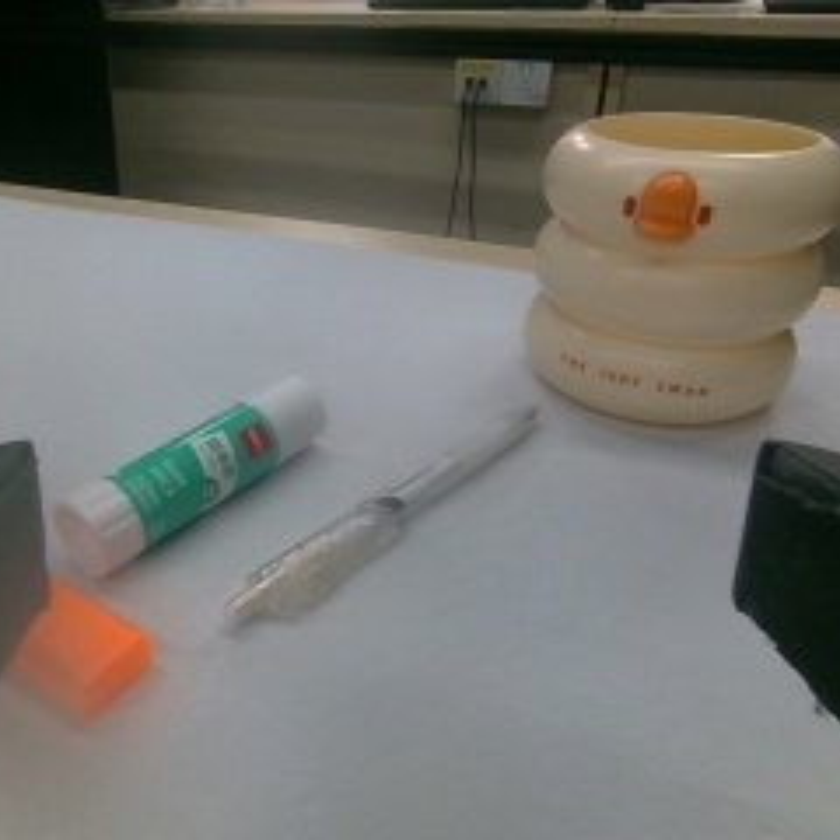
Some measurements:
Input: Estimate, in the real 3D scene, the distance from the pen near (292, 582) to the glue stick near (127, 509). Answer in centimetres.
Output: 5.1cm.
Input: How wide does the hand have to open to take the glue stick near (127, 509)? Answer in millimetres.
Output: 22mm.
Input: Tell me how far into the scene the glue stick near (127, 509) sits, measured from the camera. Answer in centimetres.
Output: 21.5cm.
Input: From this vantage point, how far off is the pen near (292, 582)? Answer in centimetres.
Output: 21.6cm.
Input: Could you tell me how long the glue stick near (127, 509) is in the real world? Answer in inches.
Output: 3.8in.
